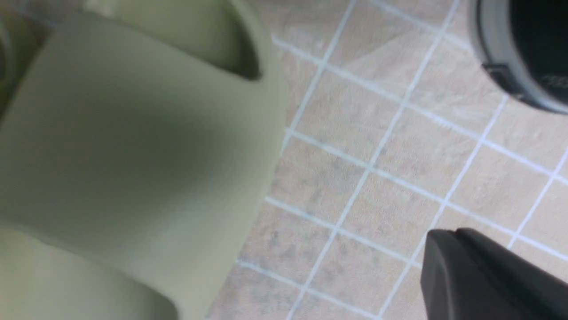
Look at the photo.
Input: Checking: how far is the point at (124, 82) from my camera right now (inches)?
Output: 5.8 in
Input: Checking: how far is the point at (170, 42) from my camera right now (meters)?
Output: 0.185 m
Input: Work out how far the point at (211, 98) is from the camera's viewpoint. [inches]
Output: 6.3 in
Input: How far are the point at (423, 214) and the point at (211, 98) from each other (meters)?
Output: 0.135 m
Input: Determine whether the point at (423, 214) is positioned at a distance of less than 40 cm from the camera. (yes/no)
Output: yes
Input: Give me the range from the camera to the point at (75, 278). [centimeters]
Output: 19.5 cm
